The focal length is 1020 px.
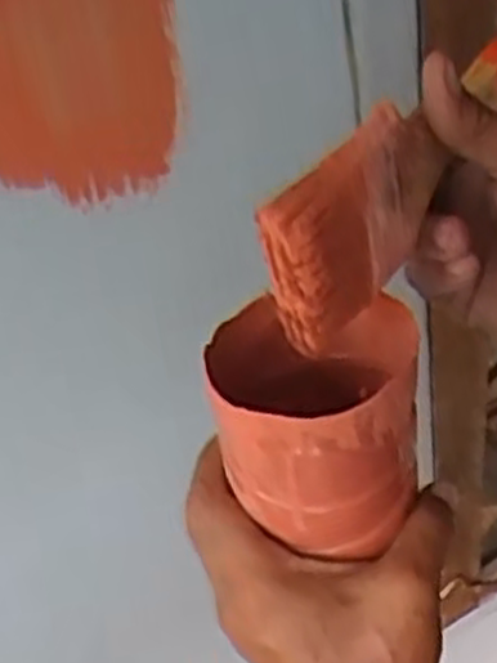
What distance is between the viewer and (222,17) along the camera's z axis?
554 mm

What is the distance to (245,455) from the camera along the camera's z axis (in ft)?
1.306

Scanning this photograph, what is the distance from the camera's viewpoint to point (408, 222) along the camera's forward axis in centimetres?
43.0

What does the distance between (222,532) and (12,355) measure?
0.977 ft

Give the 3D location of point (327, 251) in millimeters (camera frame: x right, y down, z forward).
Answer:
(29, -28, 374)

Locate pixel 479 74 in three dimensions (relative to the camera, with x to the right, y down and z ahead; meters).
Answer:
(0.102, -0.111, 0.463)

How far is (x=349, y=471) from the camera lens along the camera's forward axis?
39.5 cm

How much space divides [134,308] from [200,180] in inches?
4.45

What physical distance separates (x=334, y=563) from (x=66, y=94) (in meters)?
0.407

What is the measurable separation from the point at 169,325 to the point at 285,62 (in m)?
0.206

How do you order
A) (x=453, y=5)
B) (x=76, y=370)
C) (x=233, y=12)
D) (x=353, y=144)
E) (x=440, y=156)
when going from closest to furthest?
(x=353, y=144) → (x=440, y=156) → (x=233, y=12) → (x=453, y=5) → (x=76, y=370)

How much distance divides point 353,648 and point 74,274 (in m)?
0.322

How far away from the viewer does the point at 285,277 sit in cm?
37.7

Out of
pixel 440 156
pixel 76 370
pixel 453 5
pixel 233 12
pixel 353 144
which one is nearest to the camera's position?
pixel 353 144

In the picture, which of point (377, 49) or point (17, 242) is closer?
point (17, 242)

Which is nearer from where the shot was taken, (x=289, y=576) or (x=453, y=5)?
(x=289, y=576)

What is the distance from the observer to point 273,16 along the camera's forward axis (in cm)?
59.0

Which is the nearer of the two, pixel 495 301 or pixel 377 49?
pixel 495 301

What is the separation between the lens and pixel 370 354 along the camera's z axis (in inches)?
18.06

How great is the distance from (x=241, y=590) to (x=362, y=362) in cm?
12.0

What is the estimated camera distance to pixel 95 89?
0.720 m

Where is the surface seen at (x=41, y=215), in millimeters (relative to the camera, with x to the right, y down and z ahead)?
(-106, -58, 571)

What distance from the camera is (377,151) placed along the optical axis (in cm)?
39.7
